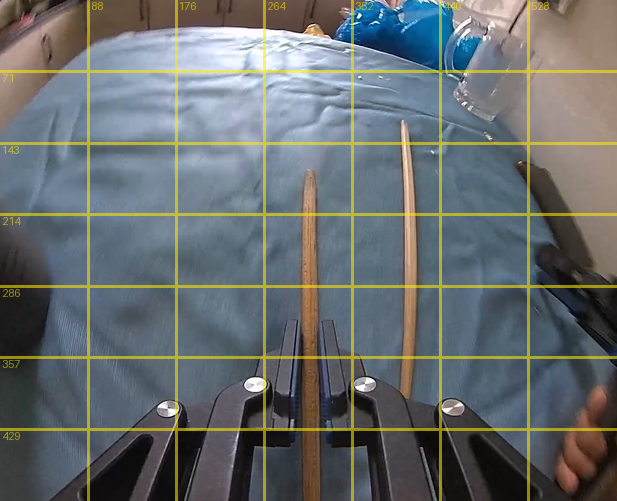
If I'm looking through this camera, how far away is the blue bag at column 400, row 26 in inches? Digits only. 18.7
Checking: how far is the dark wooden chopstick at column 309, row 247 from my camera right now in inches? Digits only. 6.0
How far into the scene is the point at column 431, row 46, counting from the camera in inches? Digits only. 18.2
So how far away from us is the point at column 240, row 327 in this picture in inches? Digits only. 4.9
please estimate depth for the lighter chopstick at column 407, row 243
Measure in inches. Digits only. 6.7
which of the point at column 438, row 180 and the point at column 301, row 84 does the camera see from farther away point at column 301, row 84
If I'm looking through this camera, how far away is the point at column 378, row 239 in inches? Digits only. 6.6
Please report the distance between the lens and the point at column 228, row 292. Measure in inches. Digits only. 5.2
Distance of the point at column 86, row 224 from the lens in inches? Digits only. 5.1
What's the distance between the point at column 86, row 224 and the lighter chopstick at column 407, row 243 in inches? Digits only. 7.8
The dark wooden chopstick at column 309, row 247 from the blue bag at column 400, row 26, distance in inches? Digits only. 25.4
